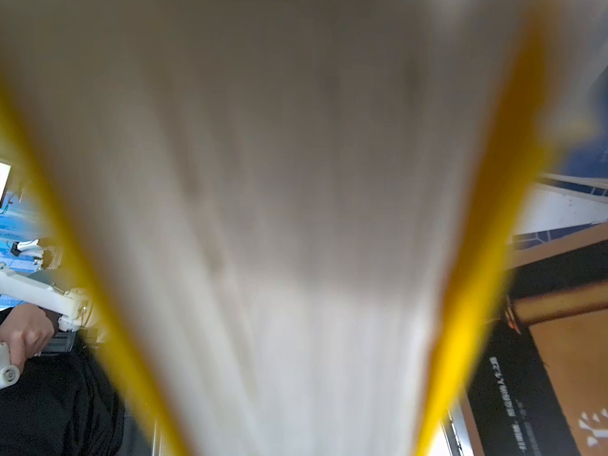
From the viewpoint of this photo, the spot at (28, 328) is 753mm away.
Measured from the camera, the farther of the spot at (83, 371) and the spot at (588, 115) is the spot at (83, 371).
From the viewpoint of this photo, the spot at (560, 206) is 203mm away.
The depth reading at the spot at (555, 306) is 136mm.
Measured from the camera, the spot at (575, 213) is 197mm away.
